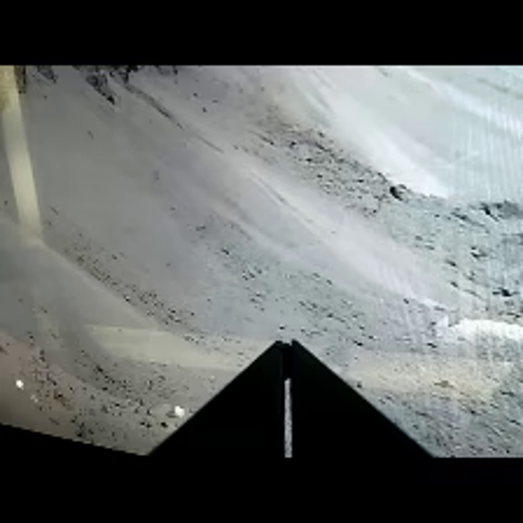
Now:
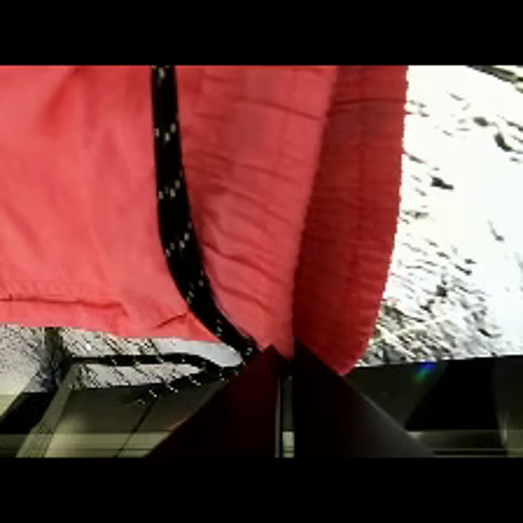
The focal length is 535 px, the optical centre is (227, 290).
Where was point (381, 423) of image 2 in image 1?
on the gripper
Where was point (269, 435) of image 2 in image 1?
on the gripper
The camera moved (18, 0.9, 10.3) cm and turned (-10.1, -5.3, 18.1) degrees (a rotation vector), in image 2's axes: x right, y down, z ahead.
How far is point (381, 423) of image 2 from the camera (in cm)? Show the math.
In image 1: it moves with the camera, so can't triangulate
Estimated depth ≈ 11.1 cm
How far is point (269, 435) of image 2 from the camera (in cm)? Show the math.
In image 1: it moves with the camera, so can't triangulate
Estimated depth ≈ 10.9 cm
